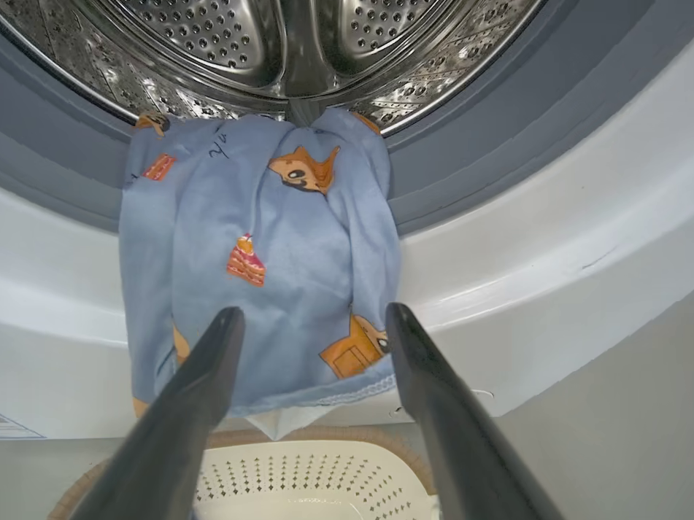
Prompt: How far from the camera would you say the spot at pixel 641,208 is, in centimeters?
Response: roughly 18.0 centimeters

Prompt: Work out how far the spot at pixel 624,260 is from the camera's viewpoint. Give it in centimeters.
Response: roughly 19.8 centimeters

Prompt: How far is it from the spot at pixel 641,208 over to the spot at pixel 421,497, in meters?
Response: roughly 0.242 meters

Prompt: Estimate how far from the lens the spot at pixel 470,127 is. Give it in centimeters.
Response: roughly 16.7 centimeters

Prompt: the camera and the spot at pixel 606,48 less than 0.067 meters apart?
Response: no

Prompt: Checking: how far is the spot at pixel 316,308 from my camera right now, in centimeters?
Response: roughly 15.0 centimeters

